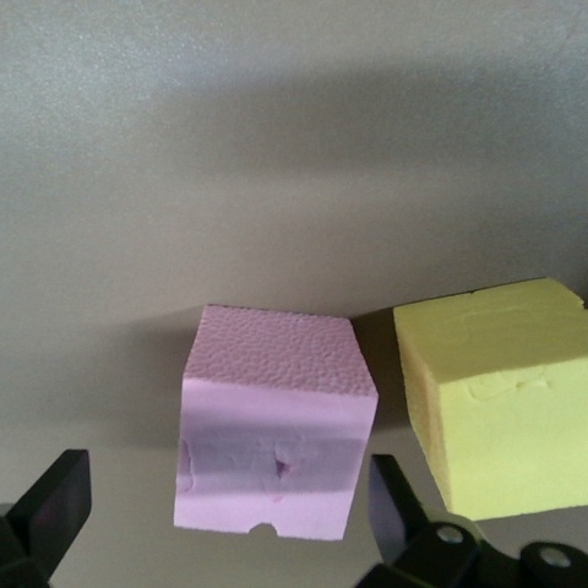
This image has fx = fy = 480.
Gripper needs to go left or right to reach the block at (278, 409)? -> Right!
